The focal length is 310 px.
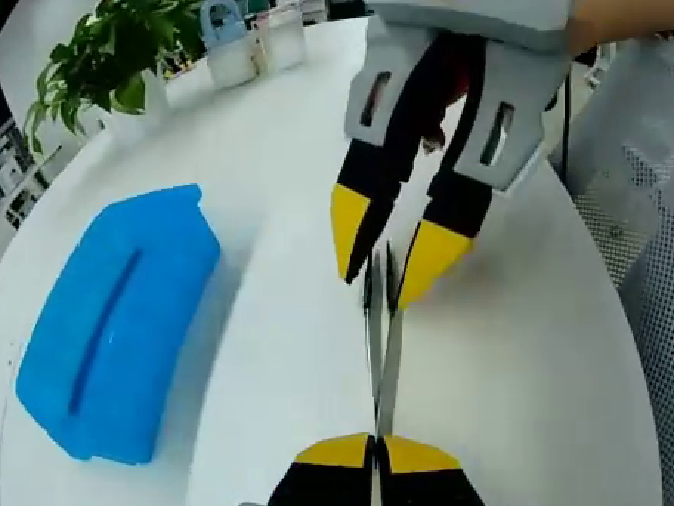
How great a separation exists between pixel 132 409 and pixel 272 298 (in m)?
0.11

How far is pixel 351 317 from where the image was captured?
0.17m

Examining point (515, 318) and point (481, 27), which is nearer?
point (481, 27)

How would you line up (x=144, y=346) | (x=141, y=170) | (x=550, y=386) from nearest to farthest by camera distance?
(x=550, y=386), (x=144, y=346), (x=141, y=170)

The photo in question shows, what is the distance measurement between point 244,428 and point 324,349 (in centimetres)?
6.0

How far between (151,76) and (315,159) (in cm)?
41.4

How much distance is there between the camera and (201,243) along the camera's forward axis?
0.20m

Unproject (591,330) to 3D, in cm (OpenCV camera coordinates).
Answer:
(13.8, 4.0, 12.4)

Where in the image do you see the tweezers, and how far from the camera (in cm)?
(380, 345), 15.1 cm

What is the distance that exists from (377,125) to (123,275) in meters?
0.24

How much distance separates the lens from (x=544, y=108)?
0.09 metres

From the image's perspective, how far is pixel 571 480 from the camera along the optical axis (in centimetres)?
8.1

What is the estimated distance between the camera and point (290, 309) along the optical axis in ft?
0.58

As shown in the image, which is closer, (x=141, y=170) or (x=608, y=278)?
(x=608, y=278)

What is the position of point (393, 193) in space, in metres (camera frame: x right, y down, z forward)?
(0.027, -0.029, 0.145)

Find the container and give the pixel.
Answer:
(113, 329)

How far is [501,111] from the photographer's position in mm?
100

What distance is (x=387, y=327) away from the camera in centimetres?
15.6

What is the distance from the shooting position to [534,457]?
9.5cm
